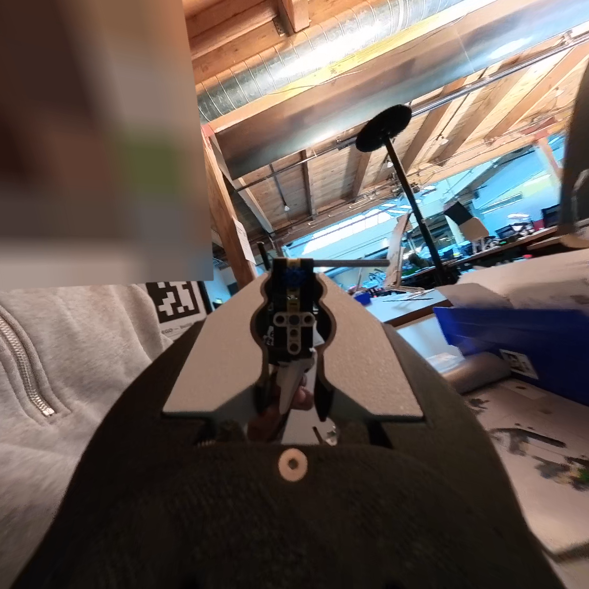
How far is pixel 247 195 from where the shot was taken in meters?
4.330

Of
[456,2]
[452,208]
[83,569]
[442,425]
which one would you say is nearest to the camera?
[83,569]

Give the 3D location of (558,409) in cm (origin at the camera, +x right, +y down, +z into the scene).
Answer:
(25.2, 11.0, 23.6)

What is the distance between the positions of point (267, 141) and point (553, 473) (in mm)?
2842

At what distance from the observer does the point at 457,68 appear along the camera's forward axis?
238.8 centimetres

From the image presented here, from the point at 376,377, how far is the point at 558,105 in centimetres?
816.0

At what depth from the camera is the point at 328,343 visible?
87 mm

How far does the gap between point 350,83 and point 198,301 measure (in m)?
2.631

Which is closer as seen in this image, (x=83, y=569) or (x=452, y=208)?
(x=83, y=569)

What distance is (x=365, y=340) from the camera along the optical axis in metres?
0.086

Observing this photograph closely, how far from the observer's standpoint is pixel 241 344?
8.3cm

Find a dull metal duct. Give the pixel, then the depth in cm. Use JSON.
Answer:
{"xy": [318, 54], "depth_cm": 187.6}

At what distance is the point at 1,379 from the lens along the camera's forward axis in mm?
183

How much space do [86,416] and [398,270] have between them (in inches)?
54.01

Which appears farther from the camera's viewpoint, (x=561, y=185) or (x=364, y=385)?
(x=561, y=185)

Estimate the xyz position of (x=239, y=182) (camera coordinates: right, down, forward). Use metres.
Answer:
(-0.869, -1.765, 3.902)

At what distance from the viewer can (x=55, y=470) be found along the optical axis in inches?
5.93

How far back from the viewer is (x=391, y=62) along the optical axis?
7.564 feet
